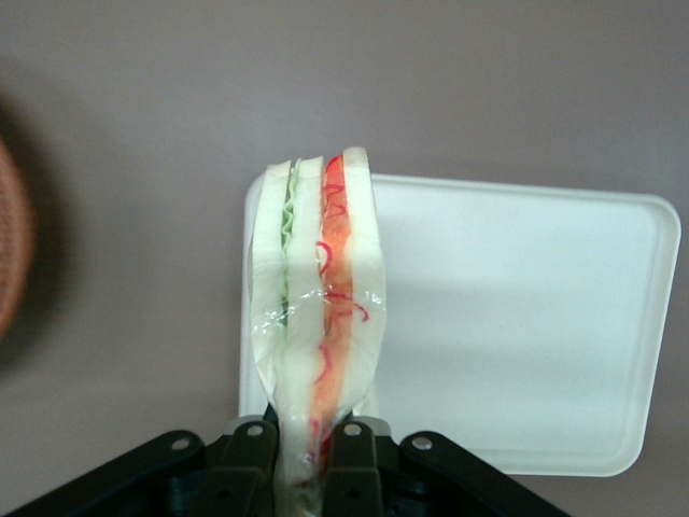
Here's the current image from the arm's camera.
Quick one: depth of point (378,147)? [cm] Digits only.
35.3
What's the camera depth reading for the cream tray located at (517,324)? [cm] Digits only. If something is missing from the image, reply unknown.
37.8
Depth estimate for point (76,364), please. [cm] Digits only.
36.6
